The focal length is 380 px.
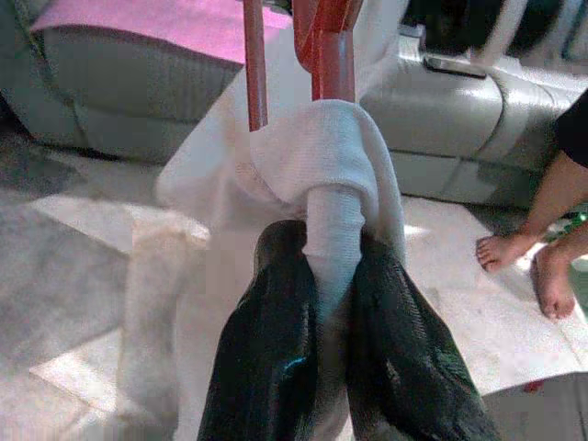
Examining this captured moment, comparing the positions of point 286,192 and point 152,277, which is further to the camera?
point 152,277

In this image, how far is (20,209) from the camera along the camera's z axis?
941 millimetres

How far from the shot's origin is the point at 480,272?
1123 millimetres

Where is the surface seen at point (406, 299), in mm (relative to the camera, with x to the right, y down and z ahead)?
(19, 13, 63)

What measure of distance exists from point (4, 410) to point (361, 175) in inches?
34.10

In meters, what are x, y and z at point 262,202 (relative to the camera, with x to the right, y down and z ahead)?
(-0.008, -0.005, 0.093)

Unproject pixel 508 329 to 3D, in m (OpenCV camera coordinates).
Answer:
(0.585, 0.297, 1.004)

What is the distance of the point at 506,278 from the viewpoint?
3.705 feet

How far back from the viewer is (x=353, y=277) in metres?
0.07

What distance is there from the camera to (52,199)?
3.215 ft

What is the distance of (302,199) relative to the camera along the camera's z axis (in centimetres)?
7.6

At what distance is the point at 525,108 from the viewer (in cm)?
96.8

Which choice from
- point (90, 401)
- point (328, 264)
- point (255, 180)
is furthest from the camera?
point (90, 401)

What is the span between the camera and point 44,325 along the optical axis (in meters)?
0.77

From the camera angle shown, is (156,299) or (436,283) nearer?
(156,299)

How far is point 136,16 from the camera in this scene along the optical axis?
2.718 feet

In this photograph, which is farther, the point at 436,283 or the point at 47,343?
the point at 436,283

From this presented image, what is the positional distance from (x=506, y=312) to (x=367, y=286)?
1.17 metres

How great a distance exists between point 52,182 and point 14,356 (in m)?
0.49

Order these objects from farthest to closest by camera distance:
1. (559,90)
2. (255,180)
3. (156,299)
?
(559,90), (156,299), (255,180)

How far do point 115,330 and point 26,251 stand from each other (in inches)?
12.27

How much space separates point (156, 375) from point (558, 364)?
1.00 metres

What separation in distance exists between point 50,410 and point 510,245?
1232 mm
